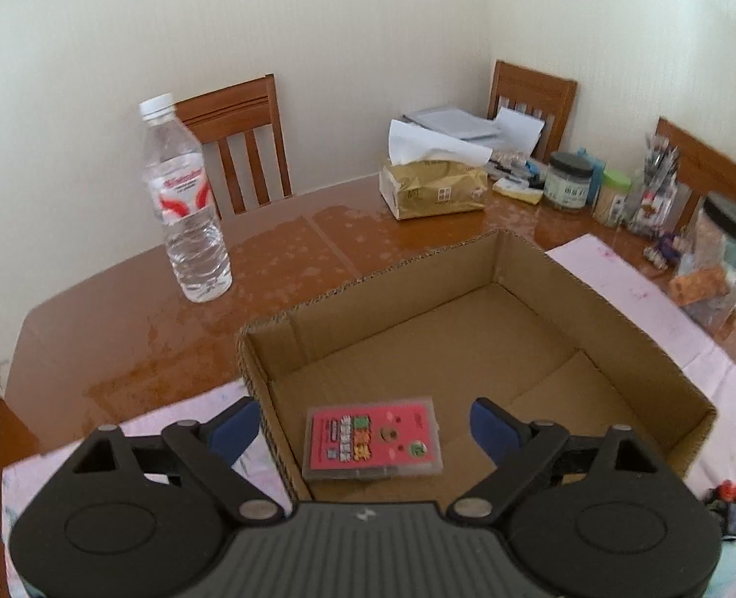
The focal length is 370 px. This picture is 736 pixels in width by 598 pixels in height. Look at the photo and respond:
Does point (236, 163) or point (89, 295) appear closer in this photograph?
point (89, 295)

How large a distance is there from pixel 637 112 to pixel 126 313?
1351 mm

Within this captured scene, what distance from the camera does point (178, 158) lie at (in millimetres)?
277

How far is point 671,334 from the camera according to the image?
0.298 metres

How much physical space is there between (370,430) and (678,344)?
34.3cm

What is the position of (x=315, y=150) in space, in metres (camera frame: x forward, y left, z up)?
(1.167, 0.178, 0.510)

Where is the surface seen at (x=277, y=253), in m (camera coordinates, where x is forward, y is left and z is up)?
(0.431, 0.110, 0.056)

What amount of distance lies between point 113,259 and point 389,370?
1120 millimetres

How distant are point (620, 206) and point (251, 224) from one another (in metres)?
0.545

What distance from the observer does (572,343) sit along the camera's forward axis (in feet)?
0.911

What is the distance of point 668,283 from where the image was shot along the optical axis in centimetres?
35.9

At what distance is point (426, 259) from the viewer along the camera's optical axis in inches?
11.41

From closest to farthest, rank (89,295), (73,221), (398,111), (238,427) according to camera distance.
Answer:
(238,427) → (89,295) → (73,221) → (398,111)

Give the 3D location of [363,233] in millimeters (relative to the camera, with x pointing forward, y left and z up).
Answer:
(452, 6, 82)

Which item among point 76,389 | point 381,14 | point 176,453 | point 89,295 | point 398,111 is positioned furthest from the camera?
point 398,111

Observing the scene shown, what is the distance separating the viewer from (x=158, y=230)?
1.022 m

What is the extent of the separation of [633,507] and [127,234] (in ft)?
4.135

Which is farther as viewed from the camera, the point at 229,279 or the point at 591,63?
the point at 591,63

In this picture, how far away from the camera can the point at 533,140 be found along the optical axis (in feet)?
3.721

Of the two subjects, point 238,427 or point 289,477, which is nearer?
point 238,427

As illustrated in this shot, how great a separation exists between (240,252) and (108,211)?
0.817m

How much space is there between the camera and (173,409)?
264 mm

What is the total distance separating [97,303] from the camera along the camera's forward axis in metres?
0.383
